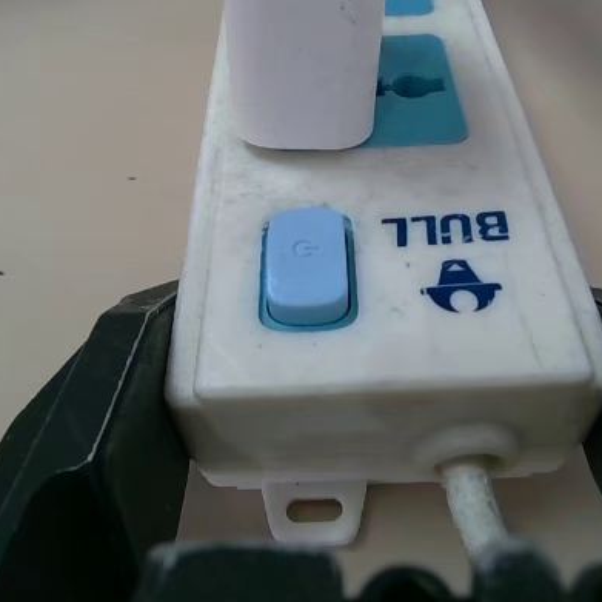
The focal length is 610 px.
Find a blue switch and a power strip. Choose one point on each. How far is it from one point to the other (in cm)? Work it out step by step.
Blue switch: at (307, 260), depth ≈ 7.9 cm
Power strip: at (467, 348), depth ≈ 7.4 cm
Offset in the image plane ≈ 2.2 cm
Depth offset = 7.9 − 7.4 = 0.5 cm
Straight-line distance = √(offset in the image plane² + depth offset²) = √(2.2² + 0.5²) = 2.3 cm
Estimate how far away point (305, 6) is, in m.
0.079
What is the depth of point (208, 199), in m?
0.092
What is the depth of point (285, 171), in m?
0.094
